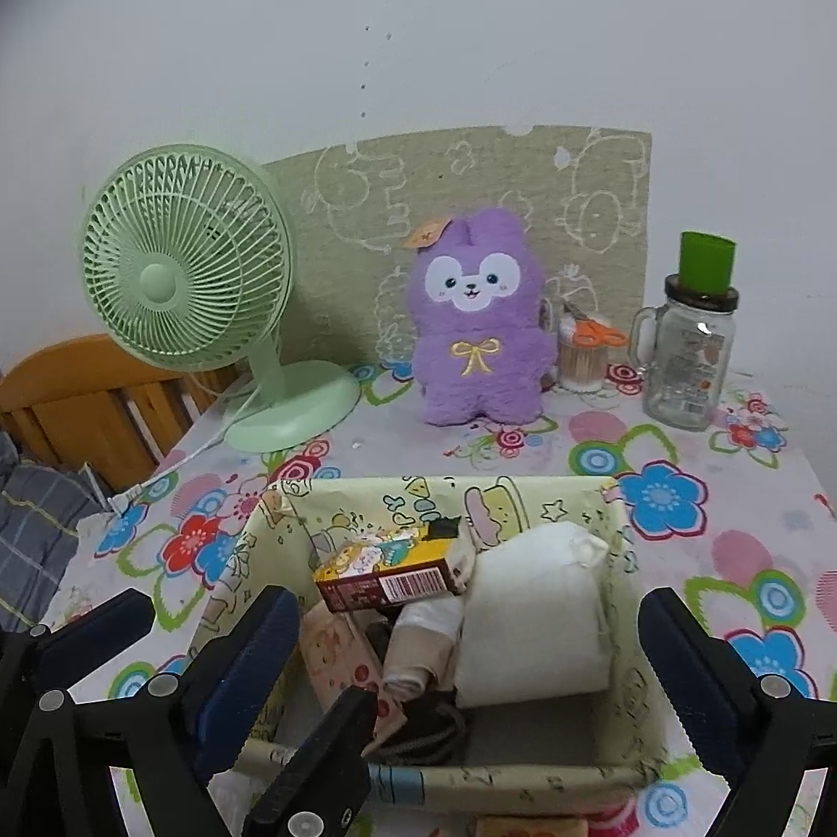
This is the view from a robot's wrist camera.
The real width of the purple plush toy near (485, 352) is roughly 121 mm.
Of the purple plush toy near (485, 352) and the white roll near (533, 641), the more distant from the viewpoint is the purple plush toy.
